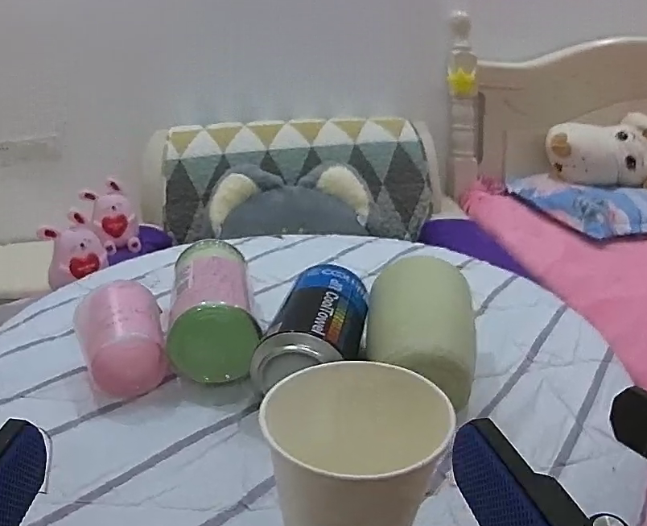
Say the depth of pixel (x=576, y=149). Round it. 115cm
How much distance separates the camera from pixel (x=355, y=44)? Round it. 125cm
Figure out whether pixel (x=224, y=192) or pixel (x=113, y=391) is nearer the camera. pixel (x=113, y=391)
So is pixel (x=112, y=24) further from the camera than 83cm, would you say? Reply YES or NO. YES
Please determine how far apart pixel (x=576, y=149) and pixel (x=250, y=119) are. Round it. 88cm
